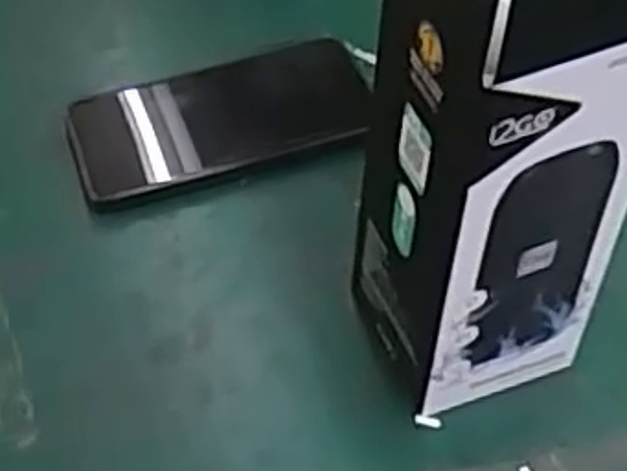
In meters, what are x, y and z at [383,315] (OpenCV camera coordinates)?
(0.030, 0.035, 0.487)

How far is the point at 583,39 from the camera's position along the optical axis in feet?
1.046

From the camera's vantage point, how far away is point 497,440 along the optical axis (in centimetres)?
47.0

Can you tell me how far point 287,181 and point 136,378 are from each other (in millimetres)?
133

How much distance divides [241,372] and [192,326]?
0.124 feet

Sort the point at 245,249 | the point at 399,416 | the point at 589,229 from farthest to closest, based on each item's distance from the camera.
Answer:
the point at 245,249 → the point at 399,416 → the point at 589,229

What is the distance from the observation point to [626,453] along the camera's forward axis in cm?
46.9

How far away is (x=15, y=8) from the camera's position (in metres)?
0.642

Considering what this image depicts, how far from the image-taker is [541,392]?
1.579ft

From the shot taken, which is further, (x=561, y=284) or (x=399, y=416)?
(x=399, y=416)

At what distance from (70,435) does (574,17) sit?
0.923ft

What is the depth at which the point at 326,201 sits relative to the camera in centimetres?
54.6

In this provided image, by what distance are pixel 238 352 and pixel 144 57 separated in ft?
0.708

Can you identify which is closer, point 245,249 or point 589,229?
point 589,229

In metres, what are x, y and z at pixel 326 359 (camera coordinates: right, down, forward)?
(0.005, 0.056, 0.495)

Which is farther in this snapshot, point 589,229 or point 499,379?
point 499,379

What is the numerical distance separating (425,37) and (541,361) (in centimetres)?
18.6

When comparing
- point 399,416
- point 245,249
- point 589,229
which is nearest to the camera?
point 589,229

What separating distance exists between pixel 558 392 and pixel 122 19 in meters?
0.341

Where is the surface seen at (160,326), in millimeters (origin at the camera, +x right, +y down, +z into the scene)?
(-74, 43, 507)

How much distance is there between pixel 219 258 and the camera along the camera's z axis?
53.2 cm

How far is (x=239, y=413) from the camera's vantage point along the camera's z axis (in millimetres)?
473

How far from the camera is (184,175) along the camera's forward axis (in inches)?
21.47
